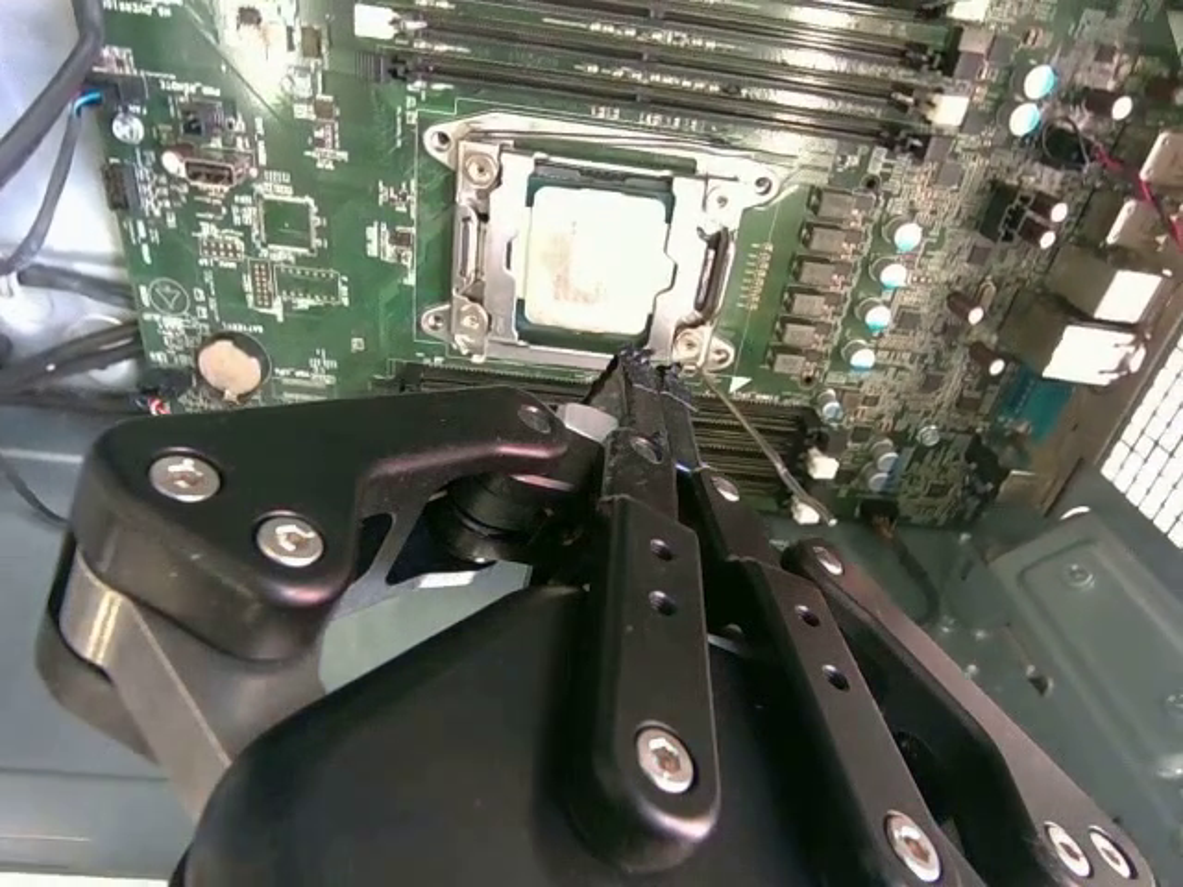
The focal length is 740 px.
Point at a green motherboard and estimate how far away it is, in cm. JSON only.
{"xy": [823, 202], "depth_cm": 21.1}
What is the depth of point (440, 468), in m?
0.09
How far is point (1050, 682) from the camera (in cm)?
20.0
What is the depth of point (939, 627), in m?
0.24
